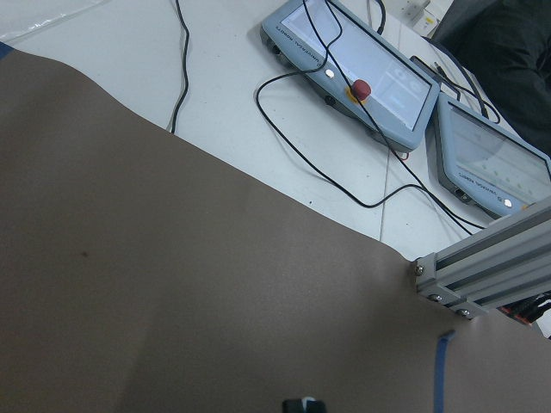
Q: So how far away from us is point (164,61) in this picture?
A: 49.2 cm
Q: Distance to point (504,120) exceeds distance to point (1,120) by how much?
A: 64.0 cm
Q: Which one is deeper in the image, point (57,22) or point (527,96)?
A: point (527,96)
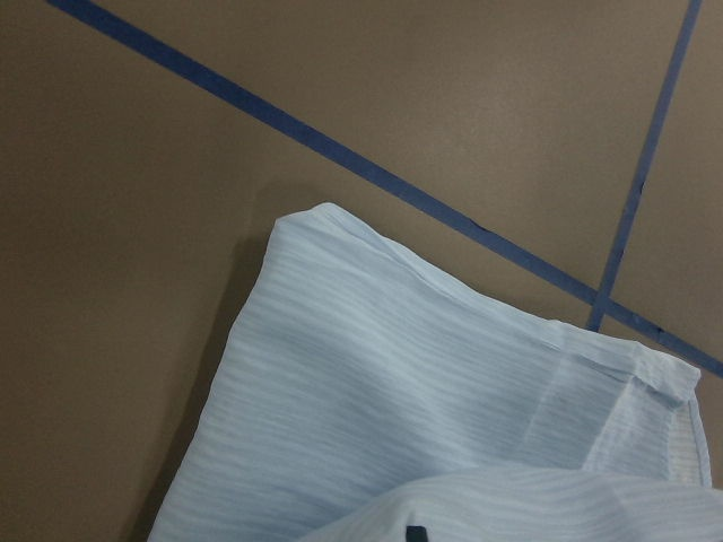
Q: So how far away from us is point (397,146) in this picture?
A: 27.4 cm
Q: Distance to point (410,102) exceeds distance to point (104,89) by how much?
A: 5.2 cm
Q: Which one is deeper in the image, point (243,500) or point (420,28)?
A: point (420,28)
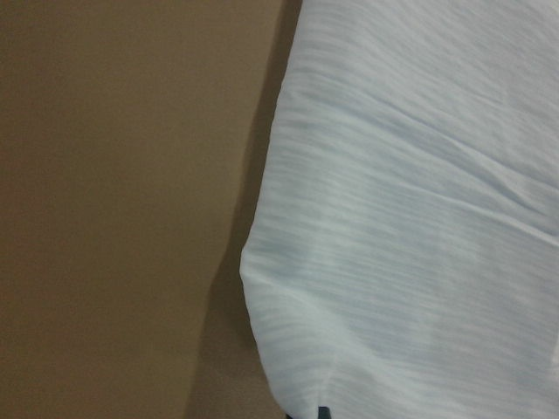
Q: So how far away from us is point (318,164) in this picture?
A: 17.4 cm
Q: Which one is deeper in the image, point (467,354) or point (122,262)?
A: point (467,354)
